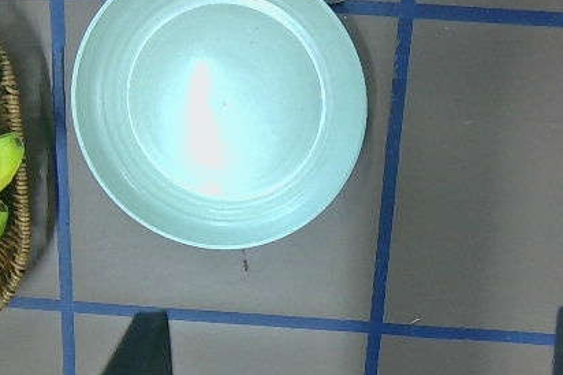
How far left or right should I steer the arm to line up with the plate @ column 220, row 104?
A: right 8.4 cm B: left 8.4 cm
B
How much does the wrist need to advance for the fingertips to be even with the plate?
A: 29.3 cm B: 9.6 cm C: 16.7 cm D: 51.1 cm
A
